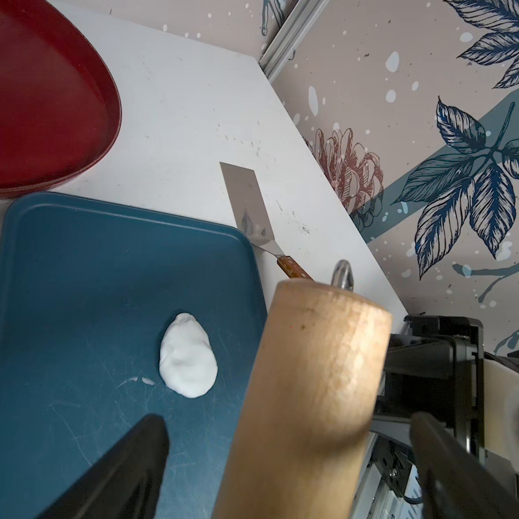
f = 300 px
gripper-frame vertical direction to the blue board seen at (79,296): down
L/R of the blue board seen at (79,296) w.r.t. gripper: left
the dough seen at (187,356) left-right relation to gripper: left
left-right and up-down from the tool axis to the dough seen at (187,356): 4.2 inches to the left / 5.3 inches down
